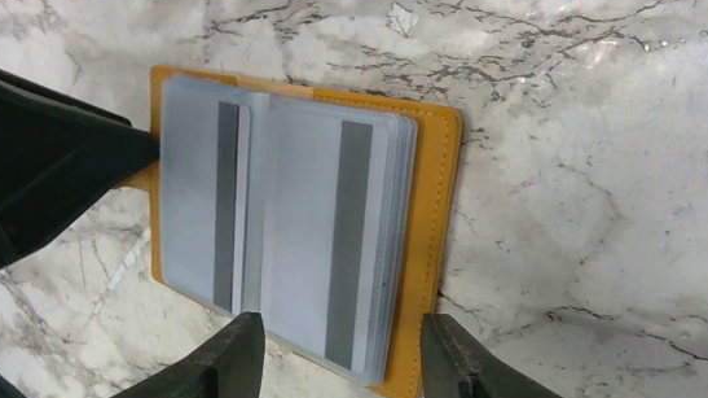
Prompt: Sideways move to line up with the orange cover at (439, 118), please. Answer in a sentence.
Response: In the left-right direction, the orange cover at (439, 118) is displaced from the claw by 2.9 centimetres right.

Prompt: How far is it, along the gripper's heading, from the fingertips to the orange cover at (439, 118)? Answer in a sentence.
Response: The along-axis distance from the fingertips to the orange cover at (439, 118) works out to 5.8 centimetres.

